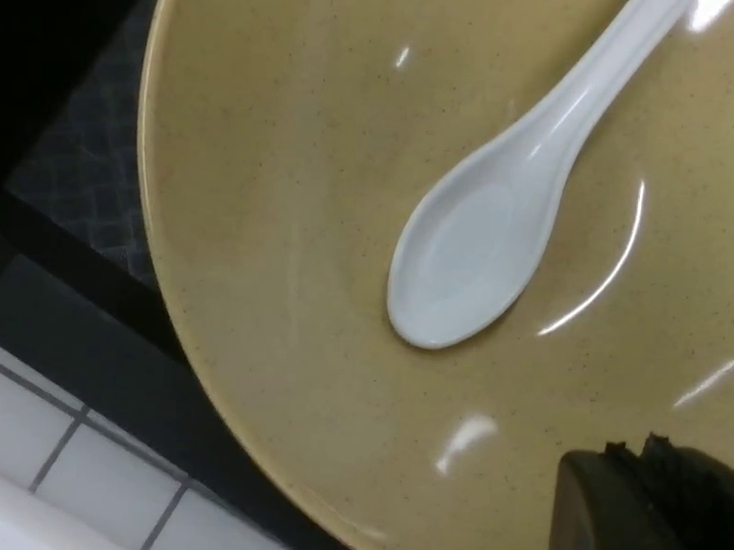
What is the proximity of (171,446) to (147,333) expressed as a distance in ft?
0.114

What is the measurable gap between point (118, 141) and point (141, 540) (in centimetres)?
13.1

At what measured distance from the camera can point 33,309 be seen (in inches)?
9.60

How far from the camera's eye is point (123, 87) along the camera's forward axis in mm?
279

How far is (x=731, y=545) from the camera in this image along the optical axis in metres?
0.096

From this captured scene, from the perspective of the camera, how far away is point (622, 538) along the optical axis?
0.314 feet

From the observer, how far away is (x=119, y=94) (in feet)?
0.914

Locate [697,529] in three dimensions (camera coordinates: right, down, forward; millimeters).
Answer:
(38, 30, 100)

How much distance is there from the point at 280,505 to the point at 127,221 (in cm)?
10.5

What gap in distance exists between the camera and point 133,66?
0.280 meters

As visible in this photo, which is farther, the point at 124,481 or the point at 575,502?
the point at 124,481

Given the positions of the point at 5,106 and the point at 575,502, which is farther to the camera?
the point at 5,106

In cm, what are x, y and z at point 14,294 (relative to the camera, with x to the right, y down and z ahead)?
(-10.4, 0.6, 24.4)

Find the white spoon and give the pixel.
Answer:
(488, 237)

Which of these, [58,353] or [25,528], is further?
[58,353]

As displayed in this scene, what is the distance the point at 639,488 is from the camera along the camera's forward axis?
105mm

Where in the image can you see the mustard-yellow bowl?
(292, 144)

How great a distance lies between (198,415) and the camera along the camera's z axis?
0.245 metres
